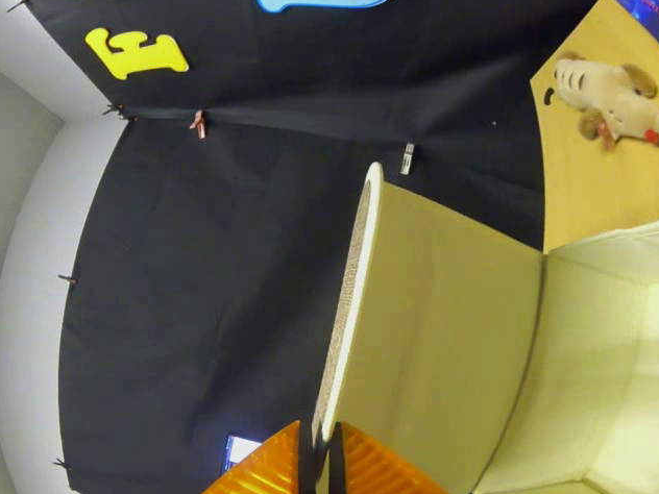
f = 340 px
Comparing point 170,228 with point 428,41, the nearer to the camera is point 428,41.
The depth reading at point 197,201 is 106.8 cm.
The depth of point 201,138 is 113.4 cm.
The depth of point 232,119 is 111.8 cm.
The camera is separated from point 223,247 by 101.7 cm.
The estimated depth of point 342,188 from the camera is 102.0 cm.
